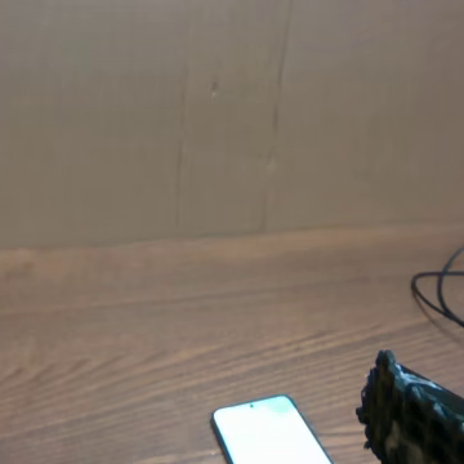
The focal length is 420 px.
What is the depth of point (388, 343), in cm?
45.5
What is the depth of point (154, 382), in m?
0.40
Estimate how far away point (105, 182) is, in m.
0.62
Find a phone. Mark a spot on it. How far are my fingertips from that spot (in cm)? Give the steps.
Where the fingertips would meet: at (170, 381), depth ≈ 9.5 cm
Phone: at (261, 427), depth ≈ 34.5 cm
Forward = object depth − fingertip depth = 34.5 − 9.5 = 25.0 cm
Right of the fingertips ≈ 7.2 cm
Down from the fingertips ≈ 12.7 cm
Distance = √(forward² + right² + down²) = √(25.0² + 7.2² + 12.7²) = 29.0 cm
